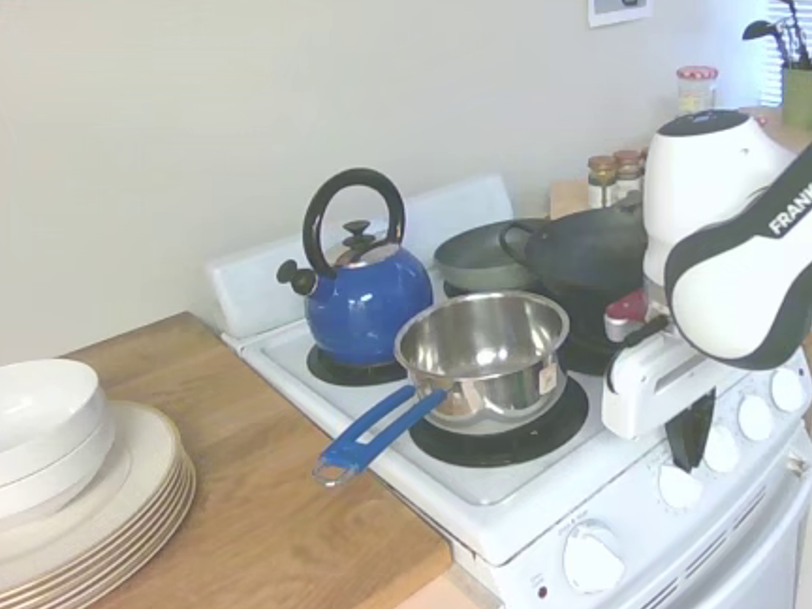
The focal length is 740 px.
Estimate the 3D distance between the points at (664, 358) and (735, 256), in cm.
17.7
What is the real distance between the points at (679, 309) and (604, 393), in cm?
15.9
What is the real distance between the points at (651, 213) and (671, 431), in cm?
23.2
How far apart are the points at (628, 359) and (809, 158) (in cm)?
24.3
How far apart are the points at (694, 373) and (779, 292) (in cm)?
21.9
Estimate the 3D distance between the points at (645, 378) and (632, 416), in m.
0.033
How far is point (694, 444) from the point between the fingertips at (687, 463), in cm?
3.7
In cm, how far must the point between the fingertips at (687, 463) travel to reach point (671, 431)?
4.8
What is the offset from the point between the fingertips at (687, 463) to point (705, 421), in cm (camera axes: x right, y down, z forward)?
1.1, -4.6, -2.6
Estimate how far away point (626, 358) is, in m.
0.586
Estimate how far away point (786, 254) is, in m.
0.421
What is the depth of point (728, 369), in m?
0.667
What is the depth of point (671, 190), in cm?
55.1
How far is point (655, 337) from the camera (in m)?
0.602
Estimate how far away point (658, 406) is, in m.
0.611
